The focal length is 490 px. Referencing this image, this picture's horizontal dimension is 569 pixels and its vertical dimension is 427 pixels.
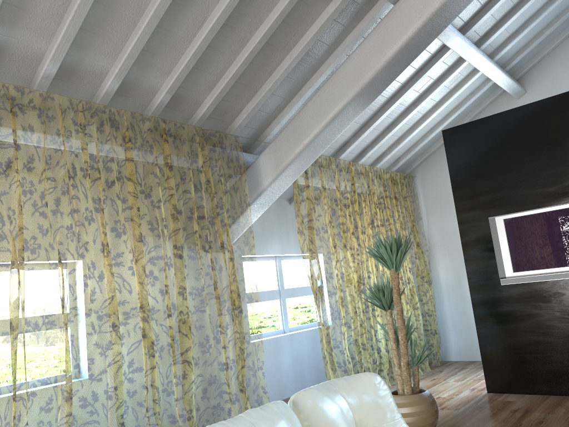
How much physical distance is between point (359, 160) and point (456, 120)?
153cm

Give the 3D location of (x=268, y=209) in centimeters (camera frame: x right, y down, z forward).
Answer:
(-19, -4, 586)

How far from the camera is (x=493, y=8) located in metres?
4.68

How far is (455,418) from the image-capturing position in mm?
3962

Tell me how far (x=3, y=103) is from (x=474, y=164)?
23.9 ft

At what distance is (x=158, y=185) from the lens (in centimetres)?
879

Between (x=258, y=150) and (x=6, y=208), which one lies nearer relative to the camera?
(x=258, y=150)

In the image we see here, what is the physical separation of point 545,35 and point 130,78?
184 inches

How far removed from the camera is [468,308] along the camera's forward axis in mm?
6477

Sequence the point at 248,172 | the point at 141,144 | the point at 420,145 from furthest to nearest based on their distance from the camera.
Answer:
the point at 141,144, the point at 420,145, the point at 248,172

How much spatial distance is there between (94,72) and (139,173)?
5.86 metres

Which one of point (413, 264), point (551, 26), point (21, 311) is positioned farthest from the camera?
point (413, 264)

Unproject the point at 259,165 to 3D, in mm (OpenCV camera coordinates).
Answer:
(-232, -436, 4524)

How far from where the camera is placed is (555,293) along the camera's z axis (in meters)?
4.33

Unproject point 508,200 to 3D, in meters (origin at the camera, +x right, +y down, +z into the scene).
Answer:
(2.10, -0.12, 4.62)

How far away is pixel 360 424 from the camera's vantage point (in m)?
1.83

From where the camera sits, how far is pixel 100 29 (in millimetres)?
3079

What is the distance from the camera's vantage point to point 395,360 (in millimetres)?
3925

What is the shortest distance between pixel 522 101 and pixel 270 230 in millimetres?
3538

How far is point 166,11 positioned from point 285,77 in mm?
1315

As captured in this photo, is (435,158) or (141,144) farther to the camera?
(141,144)

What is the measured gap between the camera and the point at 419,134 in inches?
250

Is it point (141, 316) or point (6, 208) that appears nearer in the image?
point (6, 208)
